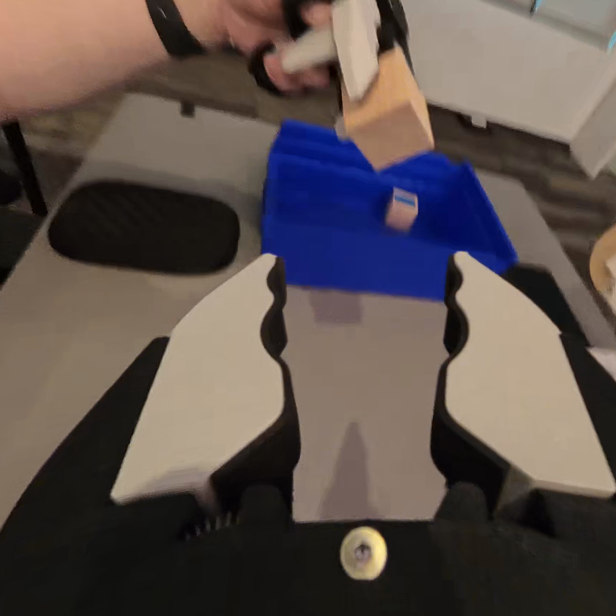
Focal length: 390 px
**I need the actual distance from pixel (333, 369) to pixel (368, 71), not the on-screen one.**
29.2 cm

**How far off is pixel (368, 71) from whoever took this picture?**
19.6 cm

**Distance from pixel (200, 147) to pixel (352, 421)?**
46.2 cm

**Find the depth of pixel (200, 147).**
61.0 cm

